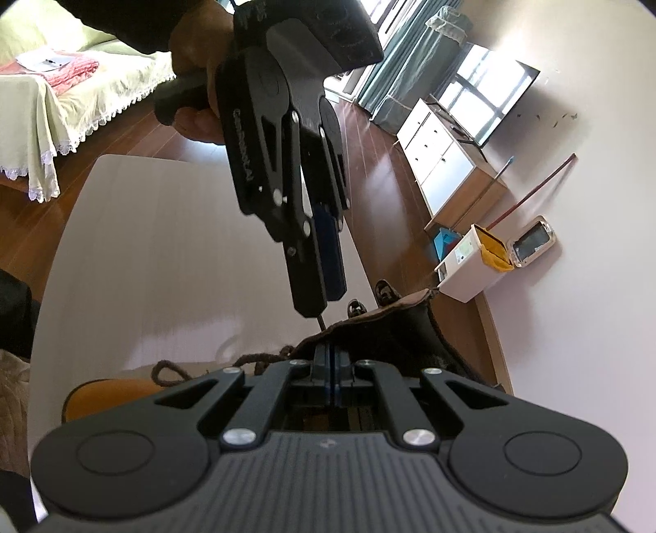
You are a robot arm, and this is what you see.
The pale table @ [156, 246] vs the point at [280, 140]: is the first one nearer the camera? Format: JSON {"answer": false}
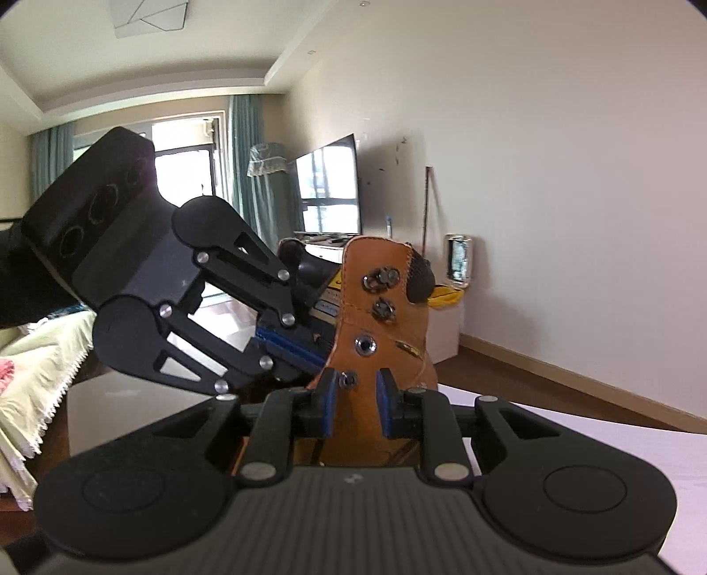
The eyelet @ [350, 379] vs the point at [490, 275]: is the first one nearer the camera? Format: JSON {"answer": true}
